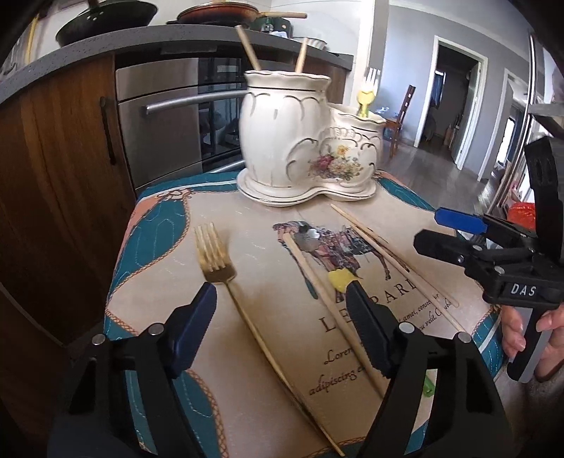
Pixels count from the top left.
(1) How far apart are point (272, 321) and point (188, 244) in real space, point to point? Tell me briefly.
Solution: approx 111 mm
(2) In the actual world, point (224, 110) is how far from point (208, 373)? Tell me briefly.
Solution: approx 599 mm
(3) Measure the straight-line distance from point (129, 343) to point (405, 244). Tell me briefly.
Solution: 264 mm or so.
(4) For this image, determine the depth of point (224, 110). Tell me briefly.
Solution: Maybe 521 mm.
